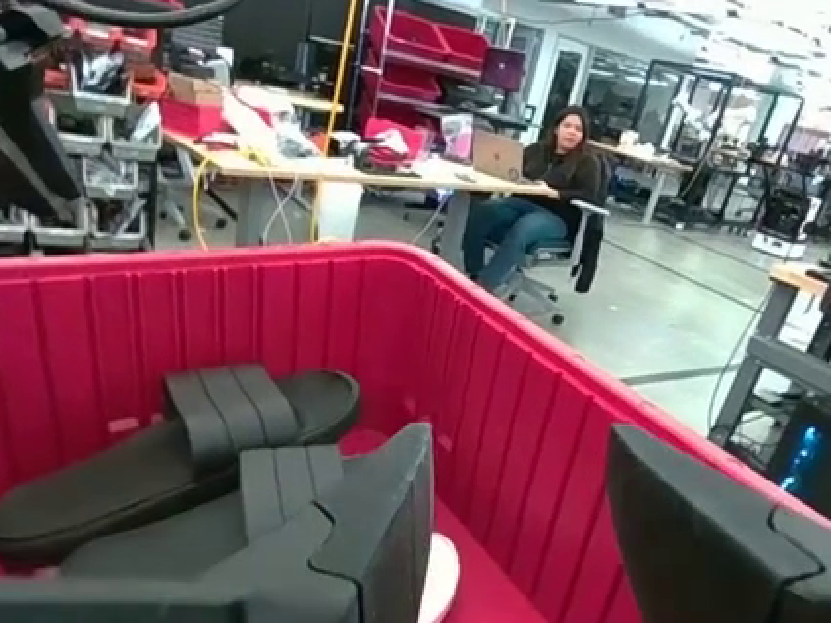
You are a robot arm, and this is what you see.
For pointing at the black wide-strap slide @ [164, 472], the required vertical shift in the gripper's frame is down.
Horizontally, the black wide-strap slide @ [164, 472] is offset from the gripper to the left.
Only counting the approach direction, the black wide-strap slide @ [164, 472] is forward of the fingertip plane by 28.9 centimetres.
